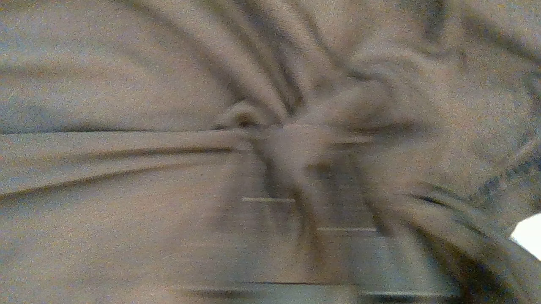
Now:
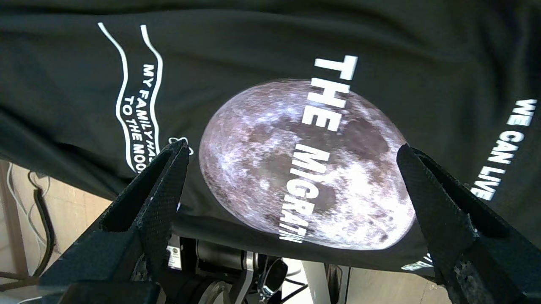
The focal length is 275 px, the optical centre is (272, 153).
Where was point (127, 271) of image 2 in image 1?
on the gripper
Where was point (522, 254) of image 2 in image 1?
on the gripper
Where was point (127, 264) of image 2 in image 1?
on the gripper
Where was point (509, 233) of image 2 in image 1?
on the gripper
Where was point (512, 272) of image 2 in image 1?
on the gripper
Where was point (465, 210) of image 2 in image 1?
on the gripper
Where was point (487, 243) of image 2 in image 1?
on the gripper
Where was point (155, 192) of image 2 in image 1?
on the gripper
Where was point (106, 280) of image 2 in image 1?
on the gripper
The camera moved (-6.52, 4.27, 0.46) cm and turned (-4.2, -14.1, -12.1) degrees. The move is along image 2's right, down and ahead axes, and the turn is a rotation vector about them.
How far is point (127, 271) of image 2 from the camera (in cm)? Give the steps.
In image 1: it moves with the camera, so can't triangulate
Estimated depth ≈ 6.5 cm
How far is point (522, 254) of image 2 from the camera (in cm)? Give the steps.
In image 1: it moves with the camera, so can't triangulate
Estimated depth ≈ 6.5 cm
